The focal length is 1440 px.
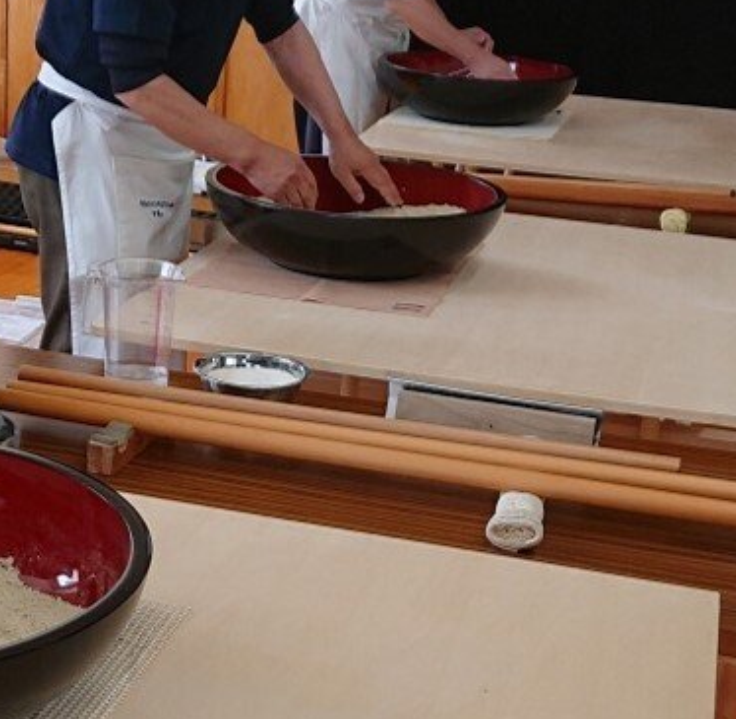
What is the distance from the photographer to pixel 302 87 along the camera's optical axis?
2.44 meters

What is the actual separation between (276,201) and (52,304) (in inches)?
31.6

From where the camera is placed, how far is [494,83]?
10.0ft

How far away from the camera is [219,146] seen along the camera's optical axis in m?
2.03

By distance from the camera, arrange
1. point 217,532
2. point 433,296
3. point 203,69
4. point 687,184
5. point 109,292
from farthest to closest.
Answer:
point 687,184, point 203,69, point 433,296, point 109,292, point 217,532

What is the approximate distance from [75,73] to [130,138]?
0.14m

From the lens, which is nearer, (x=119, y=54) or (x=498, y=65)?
(x=119, y=54)

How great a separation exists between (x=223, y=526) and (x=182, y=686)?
0.23m

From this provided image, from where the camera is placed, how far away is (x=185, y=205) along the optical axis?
2512mm

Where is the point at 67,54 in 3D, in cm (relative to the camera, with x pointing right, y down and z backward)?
(-49, -50, -230)

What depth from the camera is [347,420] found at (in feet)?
4.69

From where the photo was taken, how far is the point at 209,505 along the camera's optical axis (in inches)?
50.4

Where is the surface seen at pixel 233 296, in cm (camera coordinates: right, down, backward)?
(-18, -8, -192)

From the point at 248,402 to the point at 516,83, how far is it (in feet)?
5.80

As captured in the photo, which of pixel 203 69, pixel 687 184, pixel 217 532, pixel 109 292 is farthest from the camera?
pixel 687 184

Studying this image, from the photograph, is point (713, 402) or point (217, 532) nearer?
point (217, 532)

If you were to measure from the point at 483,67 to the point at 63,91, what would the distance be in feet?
4.01

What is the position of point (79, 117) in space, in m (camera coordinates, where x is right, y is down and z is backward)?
(-0.48, -0.40, -2.35)

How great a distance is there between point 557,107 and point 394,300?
4.95ft

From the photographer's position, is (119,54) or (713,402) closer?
(713,402)

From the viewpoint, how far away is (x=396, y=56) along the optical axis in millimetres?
3421

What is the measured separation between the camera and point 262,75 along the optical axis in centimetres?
500

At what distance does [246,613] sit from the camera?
1040 millimetres
